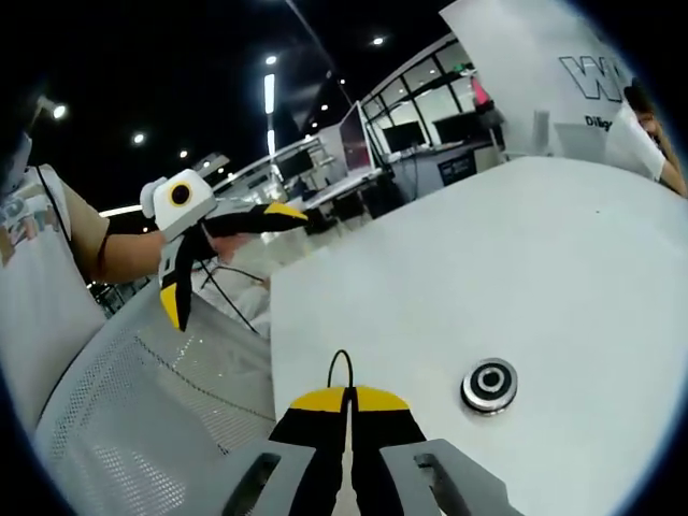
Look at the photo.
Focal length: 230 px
Camera distance of the spot at [277, 89]?
Answer: 225.2 cm
Give me the range from the camera to the spot at [472, 347].
Answer: 17.3 cm
Quick check: how far is the spot at [488, 305] from the spot at [176, 184]?
Answer: 36.0 cm
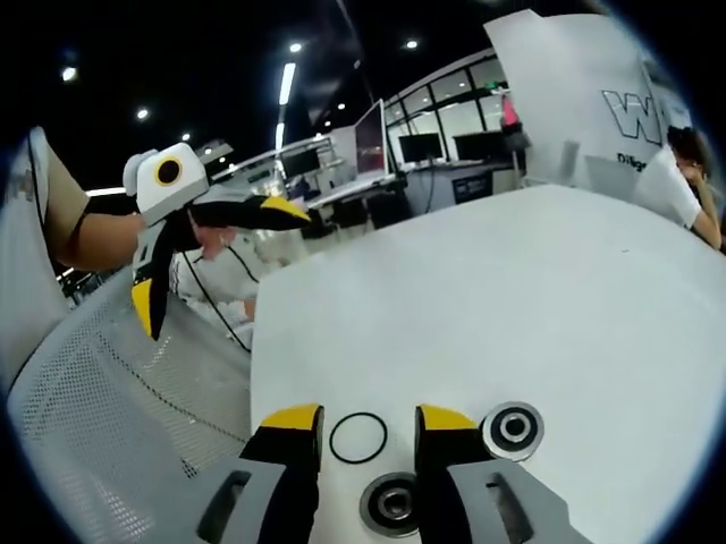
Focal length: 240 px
Camera distance of the spot at [404, 124]?
Answer: 372.2 cm
Give me the range from the camera to the spot at [373, 434].
Answer: 15.0 cm
Quick check: how far is the spot at [444, 379] from the spot at [185, 345]?
Answer: 25.9 cm
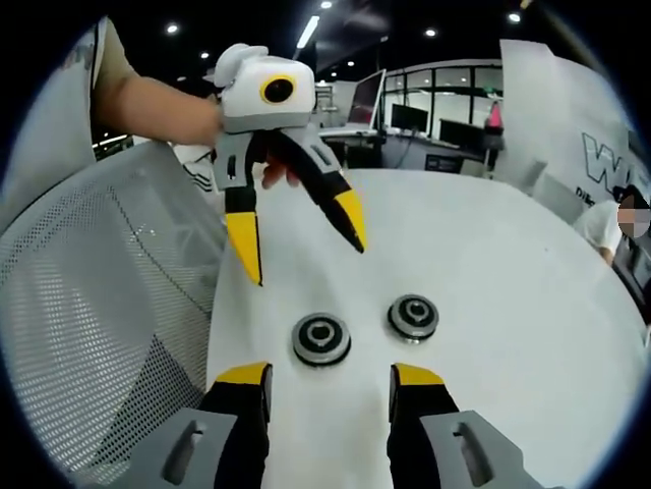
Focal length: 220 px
Camera distance of the spot at [468, 225]?
Answer: 33.3 cm
Give me the range from the camera to the spot at [251, 247].
Answer: 14.0 cm
Quick check: how far is the spot at [303, 195] from the spot at [414, 266]?
Answer: 26.9 cm
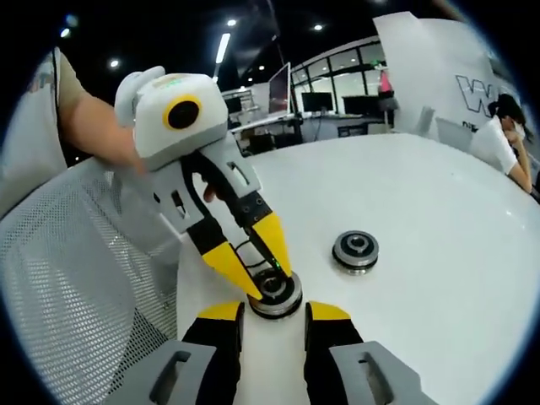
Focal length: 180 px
Camera distance of the metal wheel at [277, 292]?
Answer: 11.8 cm
Give me the range from the camera to the spot at [403, 233].
Answer: 16.5 cm
Quick check: how far is the spot at [389, 283] from the metal wheel at [277, 292]?
Answer: 9.7 cm
